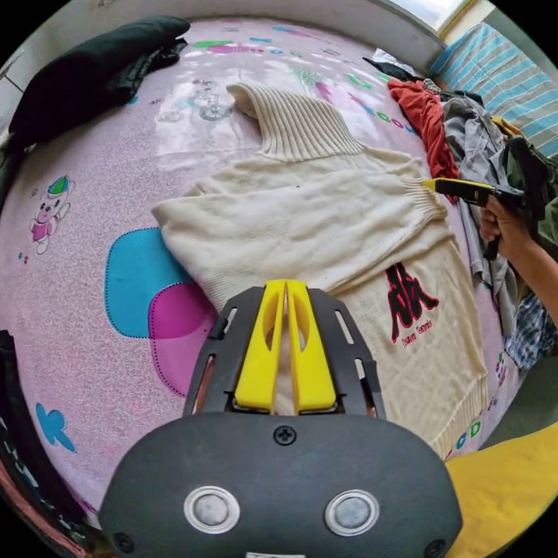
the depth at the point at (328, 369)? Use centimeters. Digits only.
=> 7.1
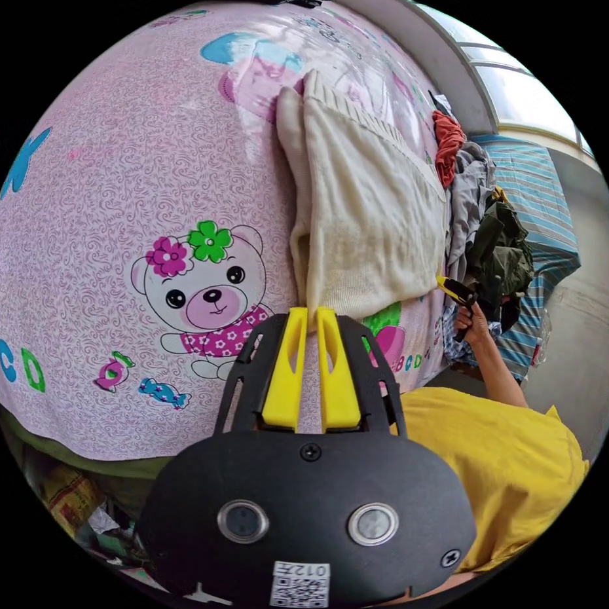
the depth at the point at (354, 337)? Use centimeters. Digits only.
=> 9.7
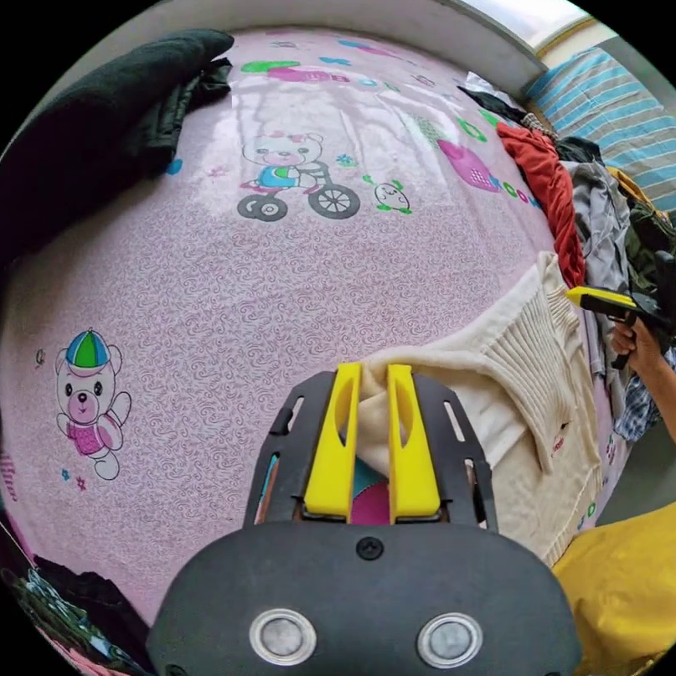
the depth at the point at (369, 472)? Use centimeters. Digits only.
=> 18.7
